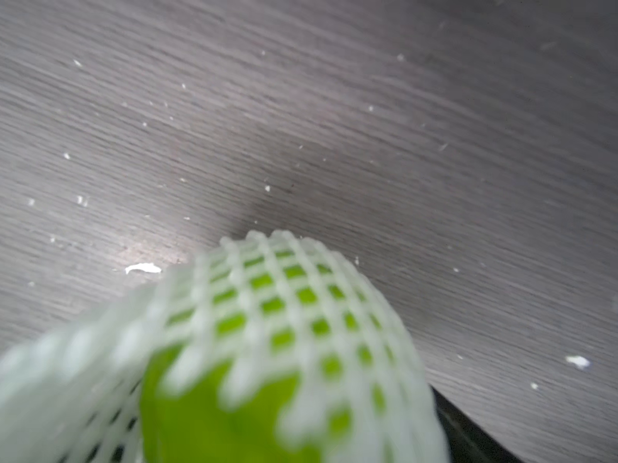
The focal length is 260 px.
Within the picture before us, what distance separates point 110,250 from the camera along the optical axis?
4.05 inches

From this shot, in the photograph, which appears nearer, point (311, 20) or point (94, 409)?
point (94, 409)

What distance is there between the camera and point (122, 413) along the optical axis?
0.070 meters

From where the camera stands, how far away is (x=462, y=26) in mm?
102

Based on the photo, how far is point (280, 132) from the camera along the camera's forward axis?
0.333 feet

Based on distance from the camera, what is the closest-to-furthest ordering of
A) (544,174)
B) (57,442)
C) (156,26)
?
(57,442) → (156,26) → (544,174)

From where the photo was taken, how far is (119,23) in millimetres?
87

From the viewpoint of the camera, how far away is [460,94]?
10.7 centimetres

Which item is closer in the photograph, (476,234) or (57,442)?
(57,442)

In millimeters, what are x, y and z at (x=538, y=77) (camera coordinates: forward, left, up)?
(109, -83, 53)

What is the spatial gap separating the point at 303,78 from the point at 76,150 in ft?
0.308

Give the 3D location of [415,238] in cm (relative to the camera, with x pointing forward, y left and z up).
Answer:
(11.7, -4.4, -0.3)

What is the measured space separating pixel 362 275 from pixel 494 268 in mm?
57

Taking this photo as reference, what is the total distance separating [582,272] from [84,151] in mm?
214

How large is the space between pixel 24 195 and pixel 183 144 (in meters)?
0.071

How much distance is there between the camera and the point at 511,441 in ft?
0.476

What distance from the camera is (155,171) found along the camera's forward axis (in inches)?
3.88

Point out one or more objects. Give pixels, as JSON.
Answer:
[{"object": "foam net", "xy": [279, 321]}]
